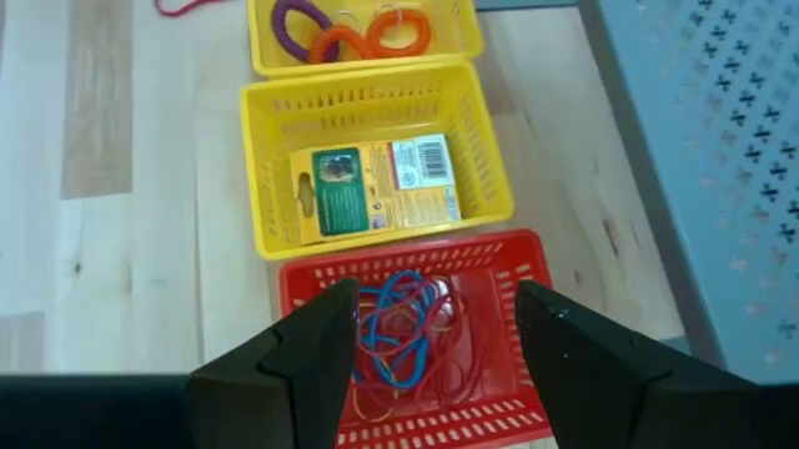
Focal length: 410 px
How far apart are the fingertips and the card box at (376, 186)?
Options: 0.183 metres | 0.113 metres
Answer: 0.183 metres
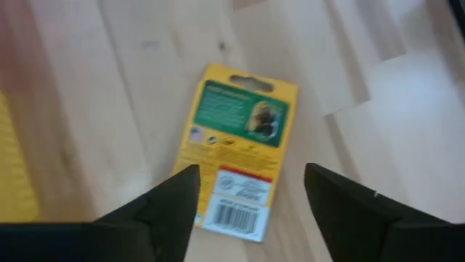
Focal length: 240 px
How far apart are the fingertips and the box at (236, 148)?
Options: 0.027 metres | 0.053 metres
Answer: 0.053 metres
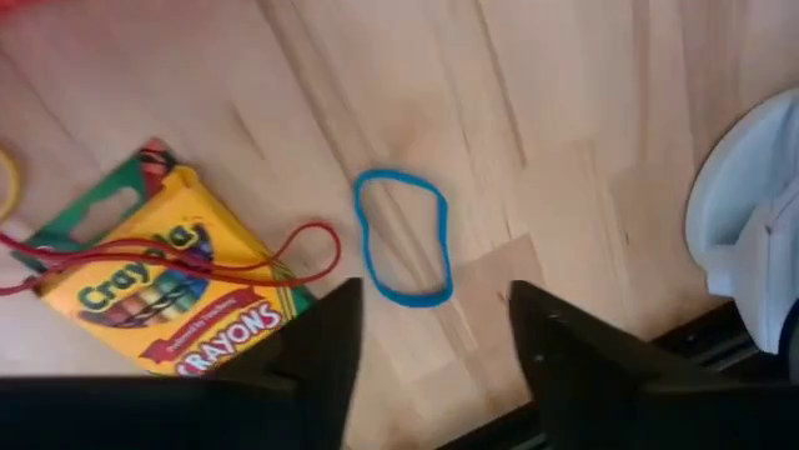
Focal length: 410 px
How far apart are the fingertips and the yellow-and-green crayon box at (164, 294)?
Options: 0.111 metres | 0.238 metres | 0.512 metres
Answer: 0.111 metres
